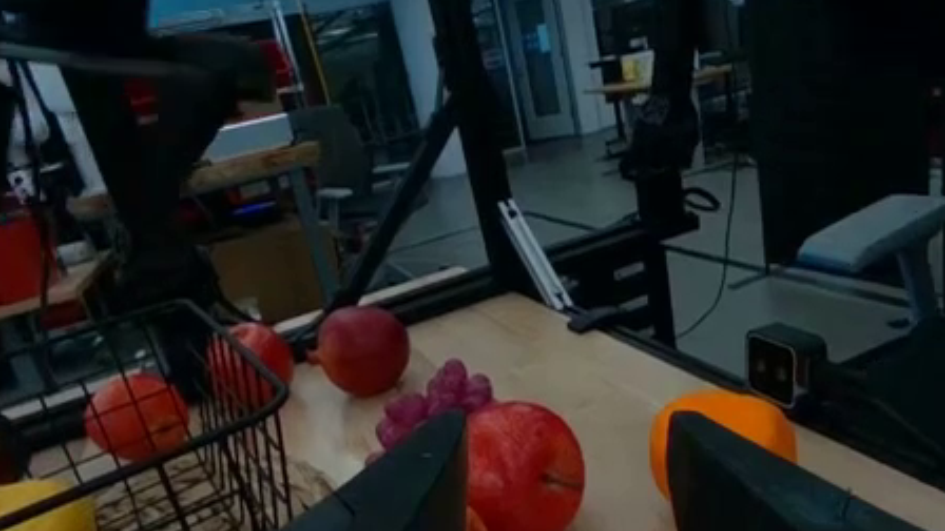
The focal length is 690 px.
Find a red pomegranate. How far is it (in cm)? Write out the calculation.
Pixel: (136, 409)
Edges: (86, 432), (182, 400)
Span in the image = √((182 - 86)² + (432 - 400)²) = 101 px
Physical span ≈ 8.4 cm
Distance = focal length × physical span / span in the image = 690 × 8.4 / 101 = 57.4 cm
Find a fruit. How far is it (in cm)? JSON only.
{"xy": [524, 494], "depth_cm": 35.4}
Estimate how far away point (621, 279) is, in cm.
88.6
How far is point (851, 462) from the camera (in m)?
0.40
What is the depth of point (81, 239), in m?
2.50
